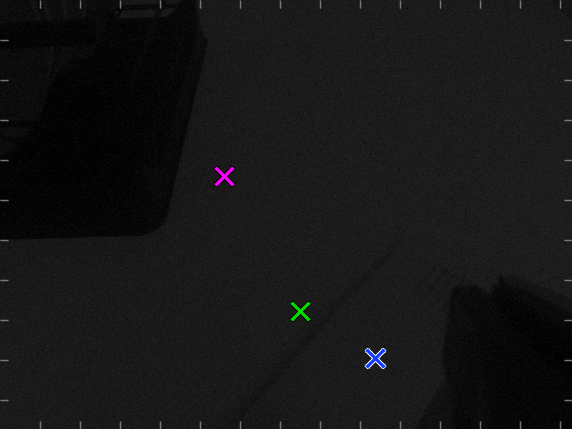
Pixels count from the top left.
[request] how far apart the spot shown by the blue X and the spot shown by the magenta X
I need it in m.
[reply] 0.175
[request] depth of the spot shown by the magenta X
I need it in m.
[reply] 0.373
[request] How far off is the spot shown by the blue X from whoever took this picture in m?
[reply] 0.251
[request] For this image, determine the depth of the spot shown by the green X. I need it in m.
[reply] 0.282
